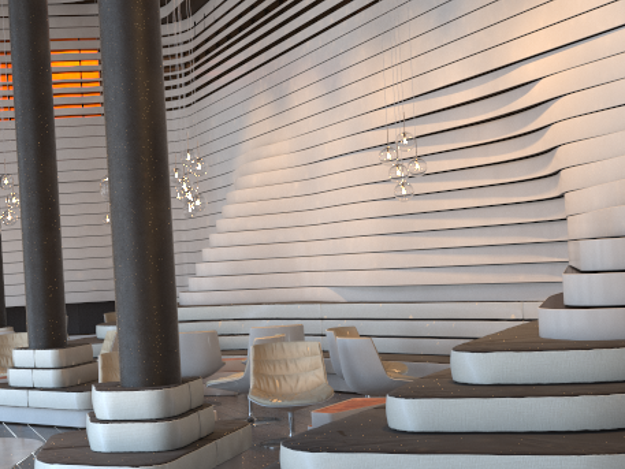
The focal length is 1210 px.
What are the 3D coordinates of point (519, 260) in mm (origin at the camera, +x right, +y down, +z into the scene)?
(1871, 240, 11059)

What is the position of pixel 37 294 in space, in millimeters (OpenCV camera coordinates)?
(-2594, 568, 11253)

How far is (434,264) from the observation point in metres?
12.0

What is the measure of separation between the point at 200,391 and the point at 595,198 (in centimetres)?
297

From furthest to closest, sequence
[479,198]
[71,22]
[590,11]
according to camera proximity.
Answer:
[71,22]
[479,198]
[590,11]

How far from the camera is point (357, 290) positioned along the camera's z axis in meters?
13.2

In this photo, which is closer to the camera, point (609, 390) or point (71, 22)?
point (609, 390)

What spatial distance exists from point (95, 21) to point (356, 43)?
8215mm

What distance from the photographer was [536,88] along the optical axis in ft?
31.3

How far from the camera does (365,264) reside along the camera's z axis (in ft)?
42.1

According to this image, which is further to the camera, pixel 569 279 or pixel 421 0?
pixel 421 0

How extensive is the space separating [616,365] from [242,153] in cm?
1111

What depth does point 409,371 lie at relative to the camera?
38.2ft

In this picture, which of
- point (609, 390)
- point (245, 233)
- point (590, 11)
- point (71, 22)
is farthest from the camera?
point (71, 22)

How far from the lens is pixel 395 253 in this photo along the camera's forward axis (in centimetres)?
1241

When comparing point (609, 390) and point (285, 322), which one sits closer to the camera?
point (609, 390)

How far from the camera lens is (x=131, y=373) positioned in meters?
7.14

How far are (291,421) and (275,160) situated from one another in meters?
6.09

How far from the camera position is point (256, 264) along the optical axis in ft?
48.1

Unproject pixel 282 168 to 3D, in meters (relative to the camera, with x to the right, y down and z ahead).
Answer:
(-0.37, -0.80, 14.78)

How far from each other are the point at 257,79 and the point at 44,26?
482 centimetres

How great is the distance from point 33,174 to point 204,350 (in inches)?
94.0

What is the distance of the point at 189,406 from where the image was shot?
23.9 ft
